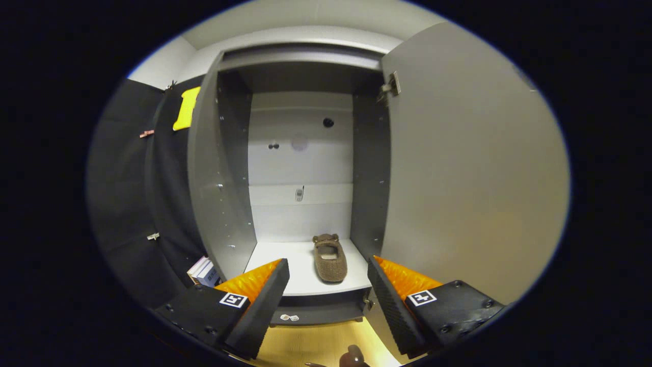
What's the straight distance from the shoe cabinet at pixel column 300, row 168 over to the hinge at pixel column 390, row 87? 14.6 inches.
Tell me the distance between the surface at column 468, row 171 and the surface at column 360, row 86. 15.3 inches.
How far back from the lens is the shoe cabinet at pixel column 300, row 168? 20.1 inches.
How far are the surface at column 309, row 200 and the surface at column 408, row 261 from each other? 15.1 inches.
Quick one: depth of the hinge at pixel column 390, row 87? 8.9 inches.
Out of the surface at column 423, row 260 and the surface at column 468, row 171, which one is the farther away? The surface at column 423, row 260.
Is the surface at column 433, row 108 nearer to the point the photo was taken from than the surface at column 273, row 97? Yes.
